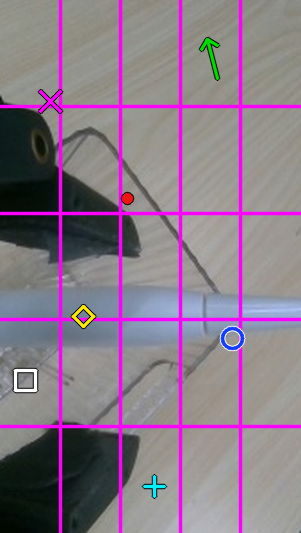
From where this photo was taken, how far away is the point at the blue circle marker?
approximately 0.30 meters
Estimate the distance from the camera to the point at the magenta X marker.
approximately 0.24 meters
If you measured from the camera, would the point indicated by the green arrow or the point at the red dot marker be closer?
the point at the red dot marker
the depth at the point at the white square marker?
approximately 0.22 meters
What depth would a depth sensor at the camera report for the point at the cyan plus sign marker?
approximately 0.25 meters
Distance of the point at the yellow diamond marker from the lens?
approximately 0.13 meters
